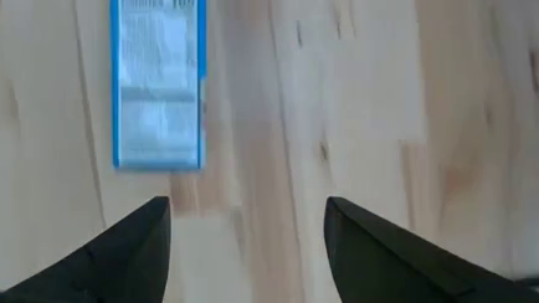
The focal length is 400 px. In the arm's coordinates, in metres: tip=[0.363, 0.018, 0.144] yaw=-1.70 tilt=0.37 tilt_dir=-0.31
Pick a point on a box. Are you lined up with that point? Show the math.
Box: pixel (159, 60)
Spot straight below the gripper: (211, 175)
Offset right in the picture ~ -0.030 m
Offset up in the picture ~ 0.060 m
Picture right, in the arm's axes = (cos(yaw), sin(yaw)) = (cos(-1.70), sin(-1.70)) = (-0.129, -0.992)
Picture up, in the arm's axes = (-sin(yaw), cos(yaw)) = (0.992, -0.129)
Move = offset right * picture right + offset up * picture up = -0.030 * (-0.129, -0.992) + 0.060 * (0.992, -0.129) = (0.063, 0.022) m
Goal = tip + move = (0.363, 0.018) + (0.063, 0.022) = (0.426, 0.040) m
Length of the move = sqrt(0.063**2 + 0.022**2) = 0.067 m
Lined up (within 0.02 m)? 0.067 >= 0.02, so no
